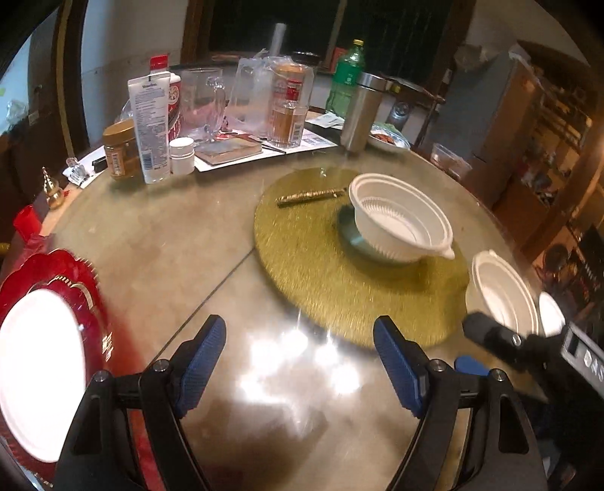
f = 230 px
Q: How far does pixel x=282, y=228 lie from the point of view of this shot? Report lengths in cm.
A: It's about 26.7 cm away.
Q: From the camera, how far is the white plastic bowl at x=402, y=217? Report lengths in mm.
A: Roughly 314 mm.
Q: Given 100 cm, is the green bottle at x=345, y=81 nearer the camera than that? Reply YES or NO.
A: YES.
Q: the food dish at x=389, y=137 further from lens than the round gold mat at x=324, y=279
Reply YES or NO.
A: YES.
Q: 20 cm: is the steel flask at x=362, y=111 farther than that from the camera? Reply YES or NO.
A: YES.
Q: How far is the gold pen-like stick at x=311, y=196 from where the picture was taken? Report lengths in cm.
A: The camera is 31.1 cm from the gold pen-like stick at x=311, y=196.
